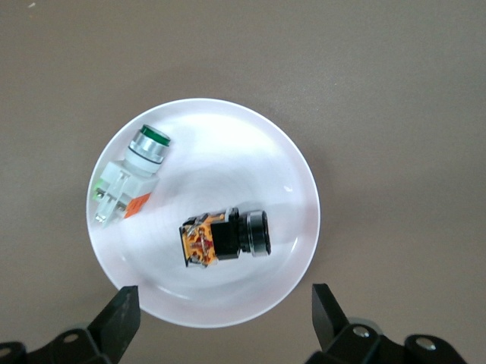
Input: Are my jaws positioned on the left of the pink plate at (250,152)? True or false?
Output: True
Input: For the pink plate at (250,152) to reach the orange switch, which vertical direction in the image does it need to move?
Output: Down
Input: i'm wondering: would 5 in forward take the fingertips past the pink plate at (250,152)? True or false?
Output: True
